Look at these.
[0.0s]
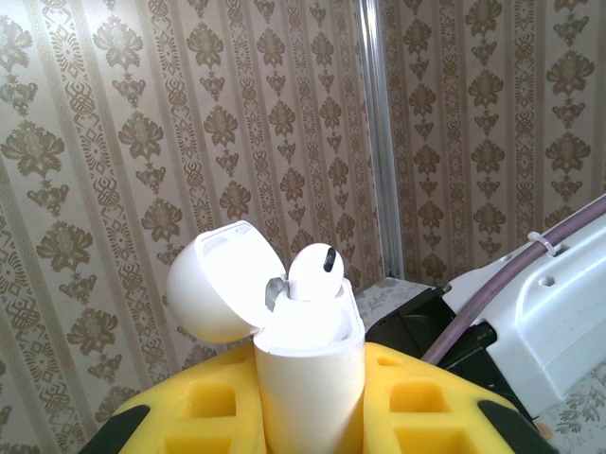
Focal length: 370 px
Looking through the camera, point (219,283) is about 6.3 centimeters away.
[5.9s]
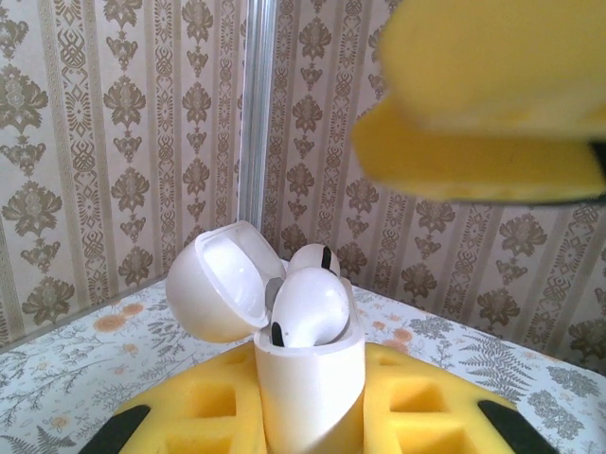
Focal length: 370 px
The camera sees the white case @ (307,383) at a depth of 6.0 centimeters.
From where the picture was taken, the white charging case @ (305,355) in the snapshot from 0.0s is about 6.0 centimeters away.
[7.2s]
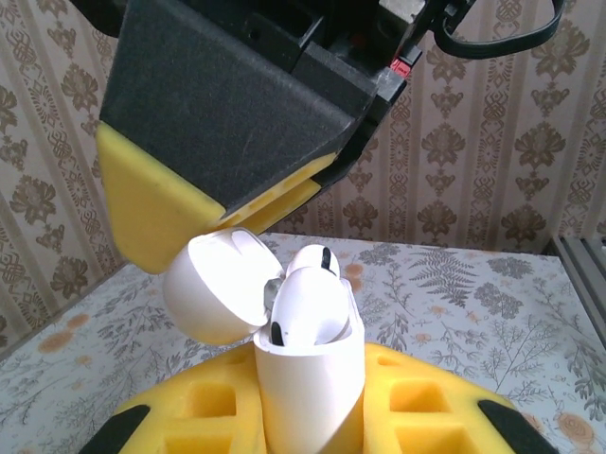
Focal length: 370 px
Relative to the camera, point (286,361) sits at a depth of 6.1 centimeters.
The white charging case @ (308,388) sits 6.1 centimeters from the camera.
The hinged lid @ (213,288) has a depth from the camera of 6.1 centimeters.
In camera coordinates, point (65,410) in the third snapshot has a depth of 39.4 centimeters.
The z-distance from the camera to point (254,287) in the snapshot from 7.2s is 7.3 centimeters.
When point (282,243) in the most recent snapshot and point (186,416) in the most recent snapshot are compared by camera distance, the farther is point (282,243) in the most recent snapshot.
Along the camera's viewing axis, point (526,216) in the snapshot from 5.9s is 58.0 centimeters out.
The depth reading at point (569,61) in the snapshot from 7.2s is 50.5 centimeters.
